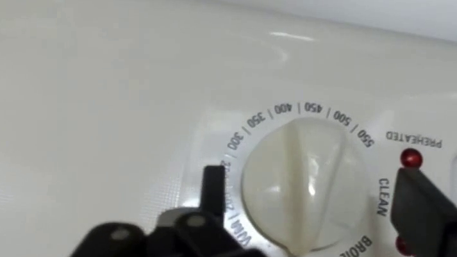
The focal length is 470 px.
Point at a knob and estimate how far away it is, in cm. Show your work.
Pixel: (305, 191)
Endpoints: (283, 126), (326, 246)
Size in the image = √((326 − 283)² + (246 − 126)²) = 127 px
Actual size ≈ 5.1 cm
Depth = focal length × actual size / size in the image = 470 × 5.1 / 127 = 18.9 cm
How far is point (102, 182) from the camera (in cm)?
19.0
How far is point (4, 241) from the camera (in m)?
0.183
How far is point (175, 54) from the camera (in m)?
0.205
